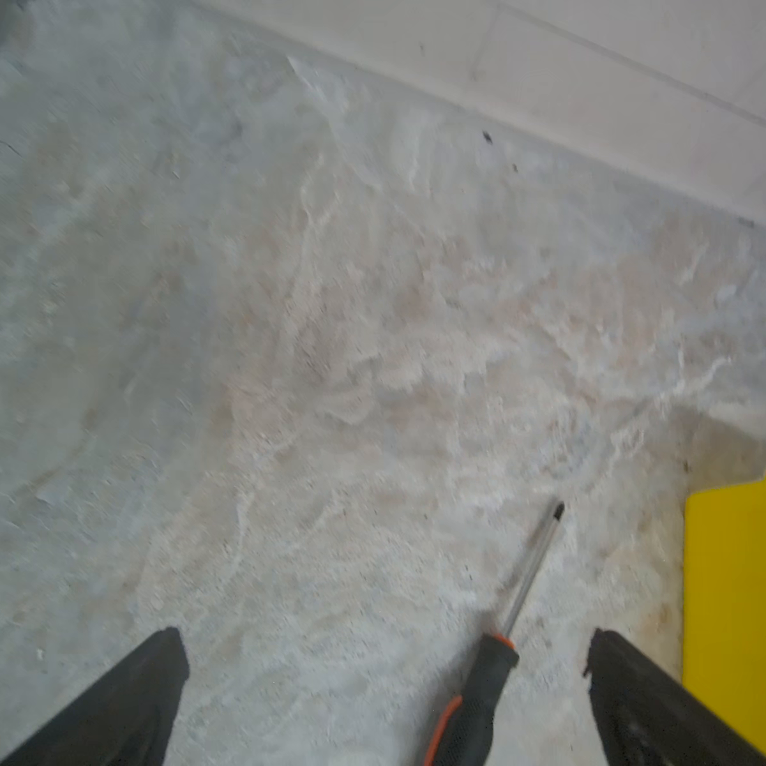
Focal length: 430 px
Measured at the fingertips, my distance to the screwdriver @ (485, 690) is 19.6 centimetres.
